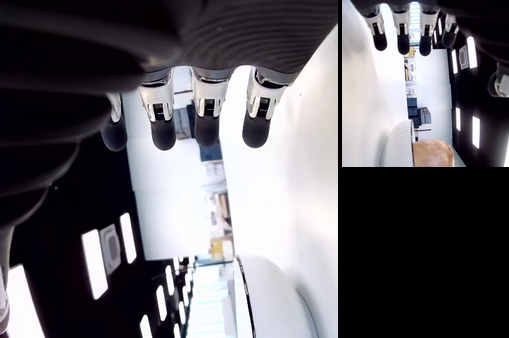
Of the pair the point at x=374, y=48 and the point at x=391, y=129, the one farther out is the point at x=391, y=129.
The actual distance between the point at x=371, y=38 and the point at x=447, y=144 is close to 6 inches.
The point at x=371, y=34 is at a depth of 5 inches.
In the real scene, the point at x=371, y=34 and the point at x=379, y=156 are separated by 5 inches, point to point.
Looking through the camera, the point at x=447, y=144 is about 6 inches away.
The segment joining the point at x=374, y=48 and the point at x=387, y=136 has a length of 5 inches.
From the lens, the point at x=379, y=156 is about 6 inches away.
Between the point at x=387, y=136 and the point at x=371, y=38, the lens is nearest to the point at x=371, y=38.
